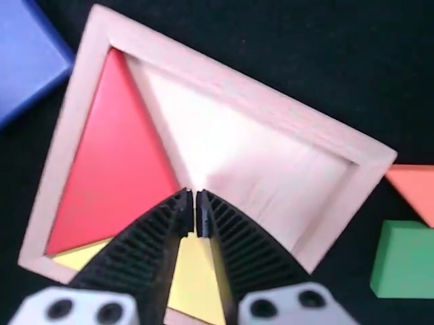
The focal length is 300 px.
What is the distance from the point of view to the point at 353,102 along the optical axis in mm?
122

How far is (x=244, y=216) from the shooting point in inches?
4.38

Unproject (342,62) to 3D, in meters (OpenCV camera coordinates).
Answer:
(0.045, -0.038, 0.118)

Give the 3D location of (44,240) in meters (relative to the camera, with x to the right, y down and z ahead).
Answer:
(-0.084, 0.036, 0.143)

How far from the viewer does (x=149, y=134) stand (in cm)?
12.7

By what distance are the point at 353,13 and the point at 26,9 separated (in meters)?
0.121

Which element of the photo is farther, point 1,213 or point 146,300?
point 1,213

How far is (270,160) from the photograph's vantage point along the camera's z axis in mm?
132

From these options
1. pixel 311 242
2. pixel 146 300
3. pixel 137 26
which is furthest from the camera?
pixel 311 242

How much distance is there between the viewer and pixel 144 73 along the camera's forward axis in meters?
0.123

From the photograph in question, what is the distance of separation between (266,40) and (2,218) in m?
0.146

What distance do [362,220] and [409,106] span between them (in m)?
0.053

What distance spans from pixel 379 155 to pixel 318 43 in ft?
0.165

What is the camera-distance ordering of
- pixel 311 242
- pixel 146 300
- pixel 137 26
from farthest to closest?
1. pixel 311 242
2. pixel 137 26
3. pixel 146 300

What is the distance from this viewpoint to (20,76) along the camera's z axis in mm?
121

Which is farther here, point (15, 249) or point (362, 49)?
point (15, 249)

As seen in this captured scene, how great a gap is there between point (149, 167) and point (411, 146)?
0.111m

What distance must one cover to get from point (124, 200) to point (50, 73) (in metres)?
0.059

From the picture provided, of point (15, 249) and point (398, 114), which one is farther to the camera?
point (15, 249)

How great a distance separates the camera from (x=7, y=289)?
16.1 centimetres

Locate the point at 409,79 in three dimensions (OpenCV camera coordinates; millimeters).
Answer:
(73, -33, 121)

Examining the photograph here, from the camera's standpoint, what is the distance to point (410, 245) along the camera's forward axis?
136 millimetres

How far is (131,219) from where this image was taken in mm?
140
